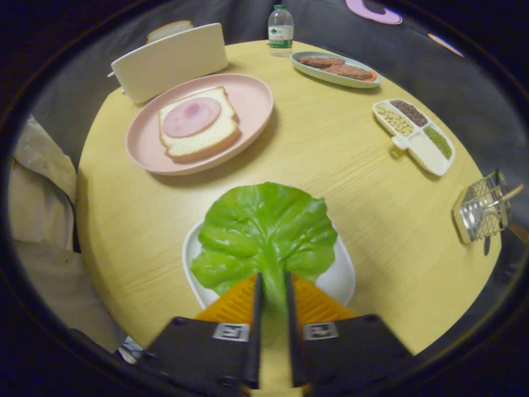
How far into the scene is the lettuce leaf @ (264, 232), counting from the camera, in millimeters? Approximately 138 mm.
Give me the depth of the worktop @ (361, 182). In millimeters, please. Approximately 172 mm.
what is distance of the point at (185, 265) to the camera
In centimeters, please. Approximately 13.8 cm.
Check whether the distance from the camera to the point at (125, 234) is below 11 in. Yes.
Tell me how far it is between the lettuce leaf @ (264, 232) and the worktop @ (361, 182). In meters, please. Approximately 0.119 m.
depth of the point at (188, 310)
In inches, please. Approximately 5.2 in.
